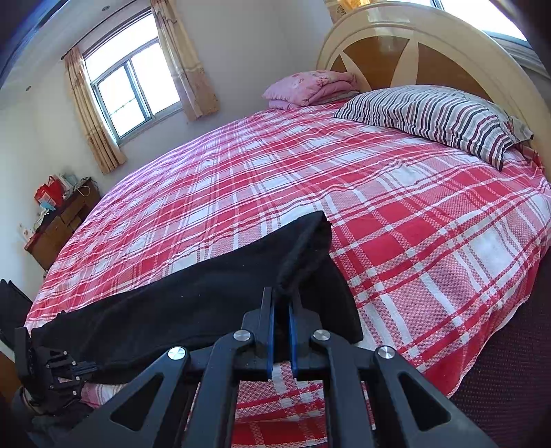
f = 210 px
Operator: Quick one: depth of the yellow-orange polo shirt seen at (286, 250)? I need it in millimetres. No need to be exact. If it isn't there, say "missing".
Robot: missing
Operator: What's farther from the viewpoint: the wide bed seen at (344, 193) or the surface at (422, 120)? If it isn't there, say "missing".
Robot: the surface at (422, 120)
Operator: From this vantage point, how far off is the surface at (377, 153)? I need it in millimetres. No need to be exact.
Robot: 355mm
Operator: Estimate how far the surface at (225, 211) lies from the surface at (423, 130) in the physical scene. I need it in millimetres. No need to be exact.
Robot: 479mm
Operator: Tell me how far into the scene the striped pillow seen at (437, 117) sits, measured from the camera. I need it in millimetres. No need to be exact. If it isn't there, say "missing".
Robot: 312mm
